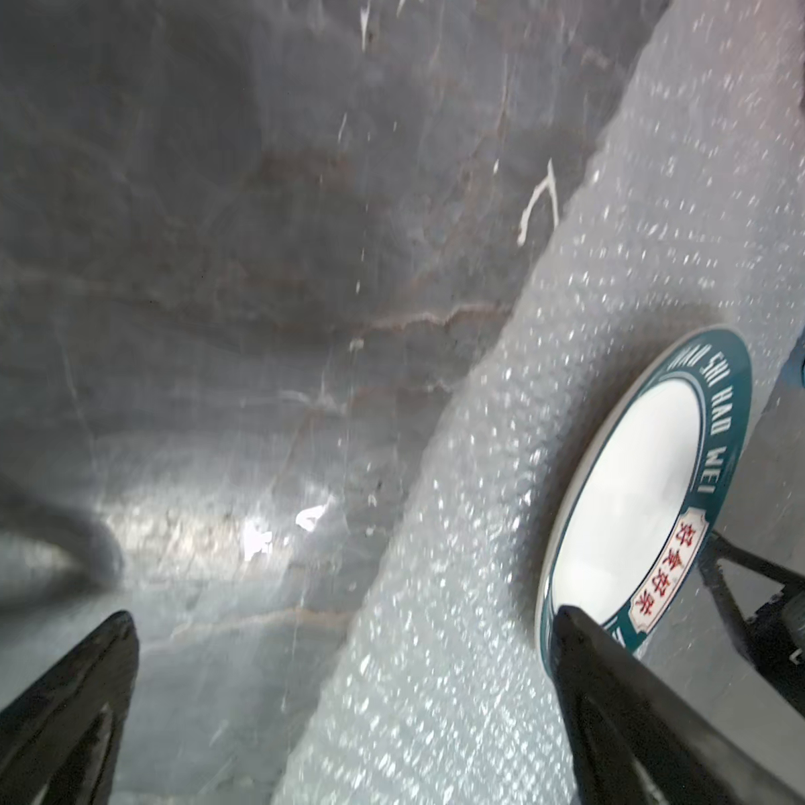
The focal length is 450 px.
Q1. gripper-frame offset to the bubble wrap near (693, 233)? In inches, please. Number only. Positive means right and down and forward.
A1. (6.2, -2.2, 5.8)

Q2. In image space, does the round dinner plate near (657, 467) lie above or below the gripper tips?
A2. above

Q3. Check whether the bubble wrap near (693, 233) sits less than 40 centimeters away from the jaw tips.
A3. yes

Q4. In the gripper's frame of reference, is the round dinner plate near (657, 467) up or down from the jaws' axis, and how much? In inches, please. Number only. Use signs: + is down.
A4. 2.2

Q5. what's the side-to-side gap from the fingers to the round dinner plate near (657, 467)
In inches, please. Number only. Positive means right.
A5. 6.6

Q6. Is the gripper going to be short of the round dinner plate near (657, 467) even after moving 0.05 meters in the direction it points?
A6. yes

